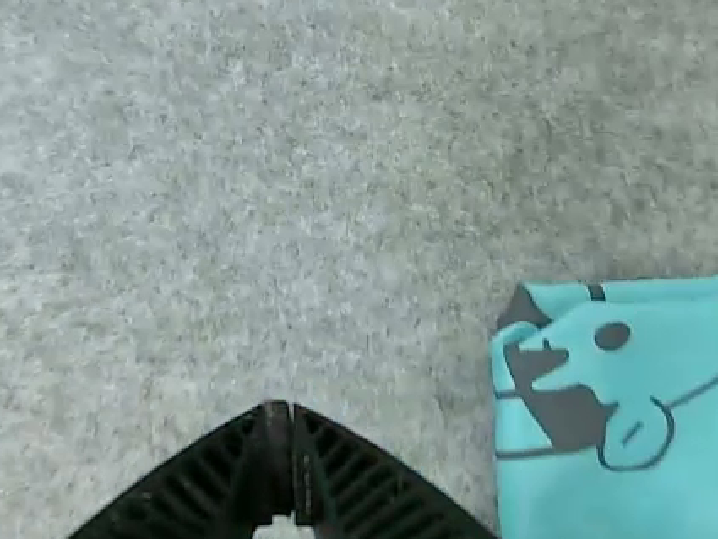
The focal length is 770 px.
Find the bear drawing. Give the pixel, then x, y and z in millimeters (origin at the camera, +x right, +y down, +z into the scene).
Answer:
(593, 384), at (71, 35, 237)

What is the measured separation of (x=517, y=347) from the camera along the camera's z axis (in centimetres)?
24.1

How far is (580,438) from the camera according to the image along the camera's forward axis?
0.773 feet

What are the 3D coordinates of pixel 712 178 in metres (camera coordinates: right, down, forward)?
(0.113, -0.029, 0.256)

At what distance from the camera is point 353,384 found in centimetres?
24.7

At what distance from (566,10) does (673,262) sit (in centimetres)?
8.8

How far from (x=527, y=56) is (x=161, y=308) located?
0.14m

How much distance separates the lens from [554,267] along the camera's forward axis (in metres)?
0.25

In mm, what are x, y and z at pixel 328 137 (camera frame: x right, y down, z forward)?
(-10, -43, 252)

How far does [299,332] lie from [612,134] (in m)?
0.12

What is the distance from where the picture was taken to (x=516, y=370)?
24.0 cm

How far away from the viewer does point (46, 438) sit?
0.791 feet

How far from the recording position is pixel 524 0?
25.5cm

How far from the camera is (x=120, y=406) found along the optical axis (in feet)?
0.80
